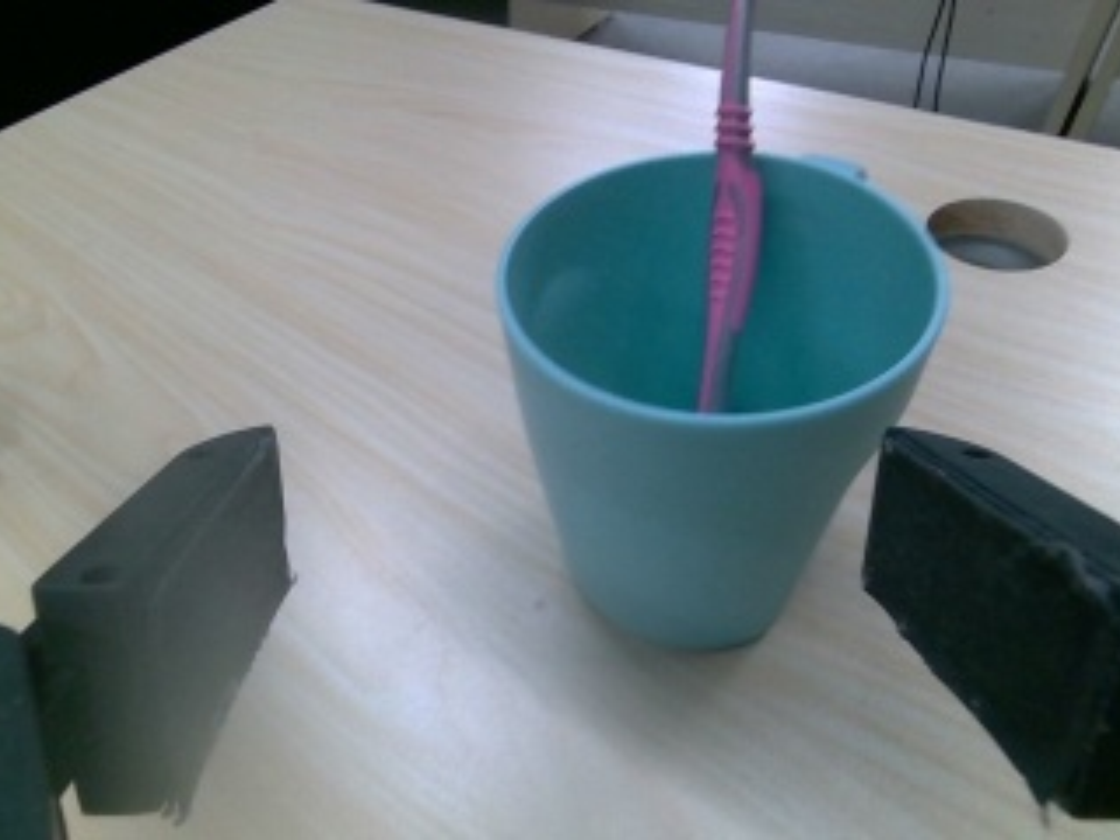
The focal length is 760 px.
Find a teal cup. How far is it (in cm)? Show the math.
Location: (694, 498)
Edge pixels: (504, 256), (857, 471)
Span in the image = √((857 − 504)² + (471 − 256)²) = 413 px
Actual span ≈ 8.2 cm
Distance = focal length × actual span / span in the image = 760 × 8.2 / 413 = 15.1 cm
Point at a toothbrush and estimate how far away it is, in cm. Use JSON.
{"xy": [736, 180], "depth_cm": 17.0}
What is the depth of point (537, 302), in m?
0.178
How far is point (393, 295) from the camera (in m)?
0.323
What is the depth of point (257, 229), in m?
0.374
